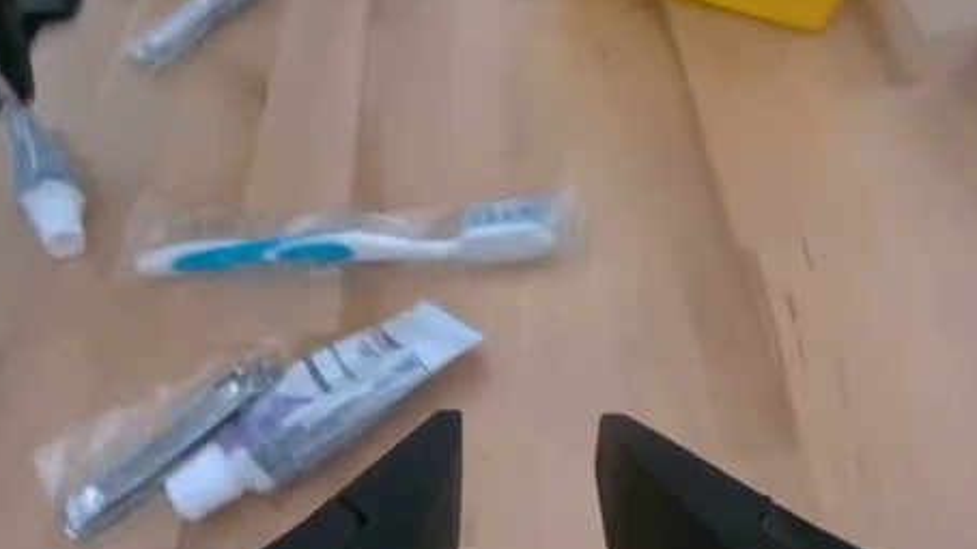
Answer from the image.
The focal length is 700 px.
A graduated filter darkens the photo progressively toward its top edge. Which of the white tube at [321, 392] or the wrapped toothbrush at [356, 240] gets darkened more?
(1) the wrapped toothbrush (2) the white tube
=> (1) the wrapped toothbrush
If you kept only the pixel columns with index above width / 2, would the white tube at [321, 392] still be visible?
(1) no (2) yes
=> (1) no
